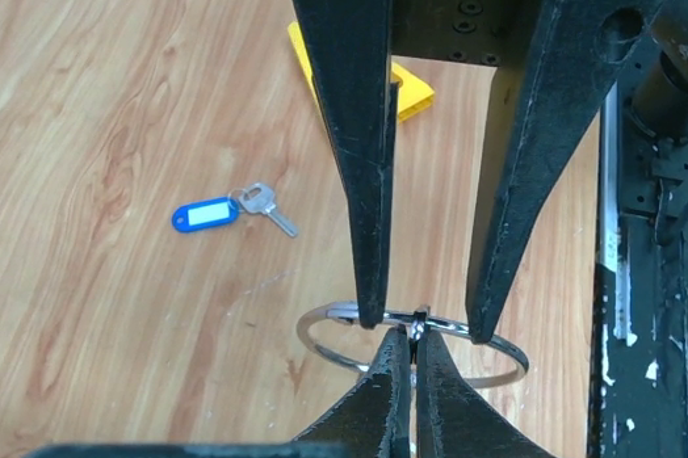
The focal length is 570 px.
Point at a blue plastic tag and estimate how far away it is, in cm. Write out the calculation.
Position in the image: (210, 214)
Edge pixels: (172, 222), (239, 207)
Apparent span = sqrt((239 - 172)**2 + (222 - 207)**2) = 69 px
Actual span ~ 4.9 cm
Distance from the camera = focal length * actual span / apparent span = 570 * 4.9 / 69 = 40.5 cm
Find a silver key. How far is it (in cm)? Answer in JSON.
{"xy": [256, 196], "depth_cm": 42.5}
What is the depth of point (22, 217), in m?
0.402
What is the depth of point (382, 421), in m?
0.087
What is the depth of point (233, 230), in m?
0.416
